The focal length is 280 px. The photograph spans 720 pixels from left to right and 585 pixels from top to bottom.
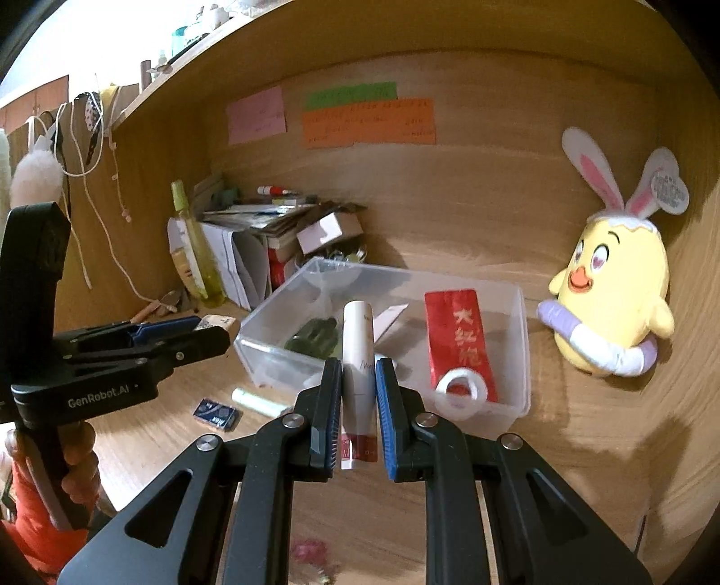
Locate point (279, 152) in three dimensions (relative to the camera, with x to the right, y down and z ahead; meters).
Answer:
(-0.130, -0.252, 0.419)

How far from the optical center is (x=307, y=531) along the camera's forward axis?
0.509 ft

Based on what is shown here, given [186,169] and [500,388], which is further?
[186,169]

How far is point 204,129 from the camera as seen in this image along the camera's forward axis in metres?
0.451

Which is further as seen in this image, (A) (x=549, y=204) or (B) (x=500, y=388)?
(A) (x=549, y=204)

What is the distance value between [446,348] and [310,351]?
5.24 inches

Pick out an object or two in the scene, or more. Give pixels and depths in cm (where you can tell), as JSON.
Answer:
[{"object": "plush", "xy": [617, 306]}, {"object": "red packet", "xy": [457, 333], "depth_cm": 24.7}, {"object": "green bottle", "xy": [313, 340], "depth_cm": 28.6}, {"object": "eraser", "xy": [216, 322]}, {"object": "white tape ring", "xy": [461, 394]}, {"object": "lip-balm stick", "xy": [358, 347], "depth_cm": 12.7}]

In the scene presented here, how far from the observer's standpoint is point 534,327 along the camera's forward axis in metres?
0.311

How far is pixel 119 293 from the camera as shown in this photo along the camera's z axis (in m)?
0.375

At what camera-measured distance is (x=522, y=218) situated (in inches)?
12.16

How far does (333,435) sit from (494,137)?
0.359 metres

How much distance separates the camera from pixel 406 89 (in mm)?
283

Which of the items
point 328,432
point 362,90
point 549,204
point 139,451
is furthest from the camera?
point 362,90

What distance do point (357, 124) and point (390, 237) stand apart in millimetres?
180

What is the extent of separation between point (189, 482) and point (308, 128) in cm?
45.3

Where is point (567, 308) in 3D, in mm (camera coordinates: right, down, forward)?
(220, 10, 225)

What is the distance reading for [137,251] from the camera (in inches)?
15.62

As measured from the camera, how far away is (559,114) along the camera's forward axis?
20.9cm
